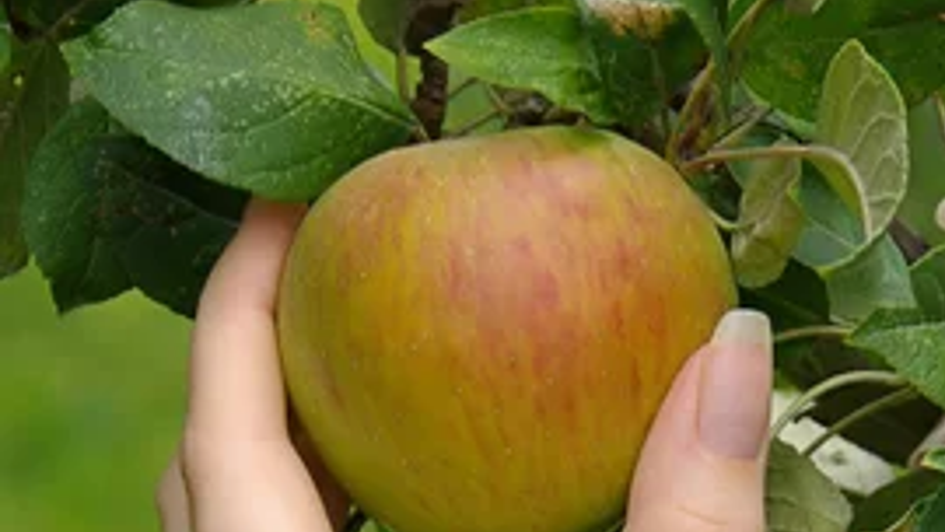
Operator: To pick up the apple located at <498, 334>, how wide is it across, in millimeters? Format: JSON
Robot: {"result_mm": 77}
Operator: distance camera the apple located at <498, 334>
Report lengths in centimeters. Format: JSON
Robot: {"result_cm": 64}
